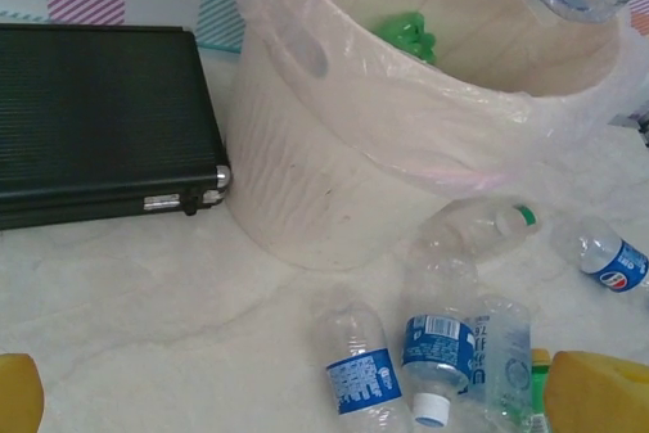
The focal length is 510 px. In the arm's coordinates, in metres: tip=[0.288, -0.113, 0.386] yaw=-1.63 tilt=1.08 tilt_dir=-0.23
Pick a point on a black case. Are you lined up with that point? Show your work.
Black case: pixel (39, 125)
Where the gripper would land if it went straight down: below the picture
Offset right in the picture ~ -0.139 m
Offset up in the picture ~ 0.279 m
Picture right, in the arm's axes = (cos(yaw), sin(yaw)) = (cos(-1.63), sin(-1.63)) = (-0.059, -0.998)
Picture up, in the arm's axes = (-sin(yaw), cos(yaw)) = (0.998, -0.059)
Move = offset right * picture right + offset up * picture up = -0.139 * (-0.059, -0.998) + 0.279 * (0.998, -0.059) = (0.287, 0.122) m
Target = tip + move = (0.288, -0.113) + (0.287, 0.122) = (0.575, 0.009) m
Distance to move = sqrt(0.287**2 + 0.122**2) = 0.312 m
Lined up (within 0.02 m)? 0.312 >= 0.02, so no
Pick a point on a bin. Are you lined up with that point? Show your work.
Bin: pixel (321, 176)
Where the gripper would land if it went straight down: below the picture
Offset right in the picture ~ 0.087 m
Offset up in the picture ~ 0.196 m
Picture right, in the arm's axes = (cos(yaw), sin(yaw)) = (cos(-1.63), sin(-1.63)) = (-0.059, -0.998)
Picture up, in the arm's axes = (-sin(yaw), cos(yaw)) = (0.998, -0.059)
Move = offset right * picture right + offset up * picture up = 0.087 * (-0.059, -0.998) + 0.196 * (0.998, -0.059) = (0.190, -0.098) m
Target = tip + move = (0.288, -0.113) + (0.190, -0.098) = (0.478, -0.211) m
Distance to move = sqrt(0.190**2 + (-0.098)**2) = 0.214 m
Lined up (within 0.02 m)? 0.214 >= 0.02, so no
